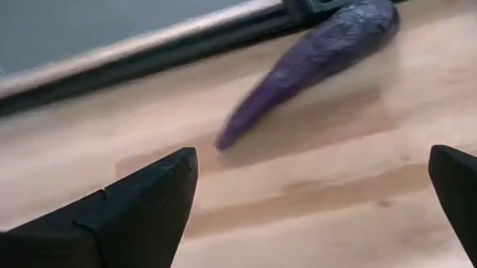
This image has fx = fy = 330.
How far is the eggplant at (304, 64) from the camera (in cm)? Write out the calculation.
Physical size ≈ 14.3 cm
Edges: (232, 111), (395, 6)
Size in the image = sqrt((395 - 232)^2 + (111 - 6)^2) = 194 px
Distance from the camera = focal length * physical size / size in the image = 330 * 14.3 / 194 = 24.3 cm
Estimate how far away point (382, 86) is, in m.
0.25
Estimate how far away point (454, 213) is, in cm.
9.4
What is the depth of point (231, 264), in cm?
23.5
